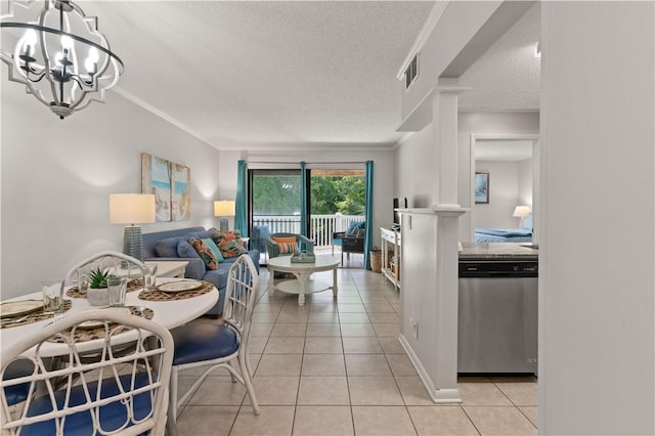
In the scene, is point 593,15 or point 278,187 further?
point 278,187

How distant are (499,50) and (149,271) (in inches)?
111

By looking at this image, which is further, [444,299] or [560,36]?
[444,299]

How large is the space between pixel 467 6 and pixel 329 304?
11.3 feet

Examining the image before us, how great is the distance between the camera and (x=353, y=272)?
6.19 metres

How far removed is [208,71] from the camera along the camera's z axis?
294 centimetres

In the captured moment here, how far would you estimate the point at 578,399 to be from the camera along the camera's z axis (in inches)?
32.4

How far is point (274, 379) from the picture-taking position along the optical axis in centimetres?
235

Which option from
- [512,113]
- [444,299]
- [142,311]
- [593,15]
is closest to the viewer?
[593,15]

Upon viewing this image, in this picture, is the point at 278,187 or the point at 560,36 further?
the point at 278,187

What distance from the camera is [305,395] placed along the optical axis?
7.02ft

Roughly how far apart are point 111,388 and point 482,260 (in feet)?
7.50

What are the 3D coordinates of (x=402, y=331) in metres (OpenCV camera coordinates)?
(0.70, 1.05, 2.96)

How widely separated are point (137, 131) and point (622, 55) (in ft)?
14.0

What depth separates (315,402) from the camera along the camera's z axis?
2064 mm

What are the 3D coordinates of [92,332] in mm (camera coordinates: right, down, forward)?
(-942, 458, 1280)

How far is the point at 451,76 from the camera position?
2.03 metres

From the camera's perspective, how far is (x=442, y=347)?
2.08 metres

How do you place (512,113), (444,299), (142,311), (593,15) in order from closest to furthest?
1. (593,15)
2. (142,311)
3. (444,299)
4. (512,113)

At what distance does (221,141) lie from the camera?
6.07m

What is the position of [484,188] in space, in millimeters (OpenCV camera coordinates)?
(3585, -666, 7285)

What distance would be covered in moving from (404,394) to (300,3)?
2.60m

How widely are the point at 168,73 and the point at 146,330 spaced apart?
273 cm
